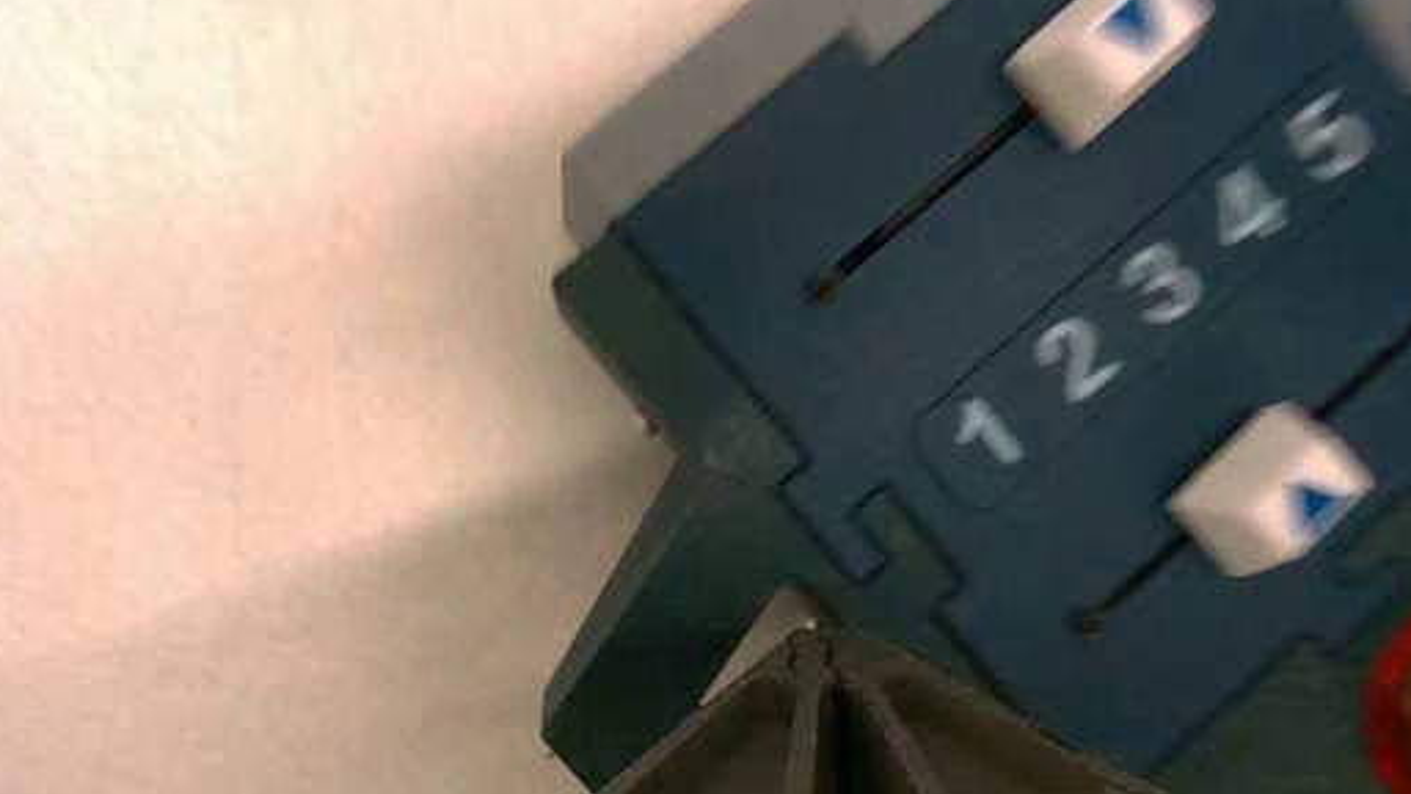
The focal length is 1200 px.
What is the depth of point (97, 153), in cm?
21.4
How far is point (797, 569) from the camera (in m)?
0.149
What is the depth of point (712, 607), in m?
0.148
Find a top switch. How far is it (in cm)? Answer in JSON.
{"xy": [1114, 42], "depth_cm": 13.4}
